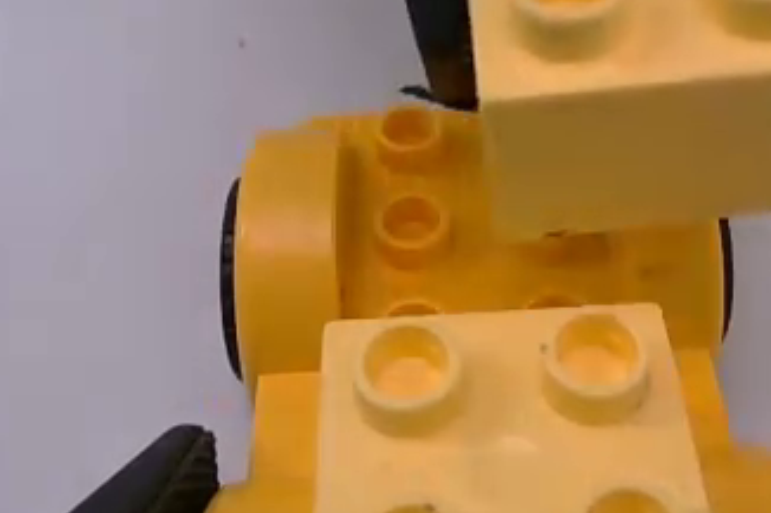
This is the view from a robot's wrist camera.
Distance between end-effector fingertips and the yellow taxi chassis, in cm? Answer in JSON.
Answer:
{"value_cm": 3.3}
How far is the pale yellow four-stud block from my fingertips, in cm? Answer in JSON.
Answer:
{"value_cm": 2.5}
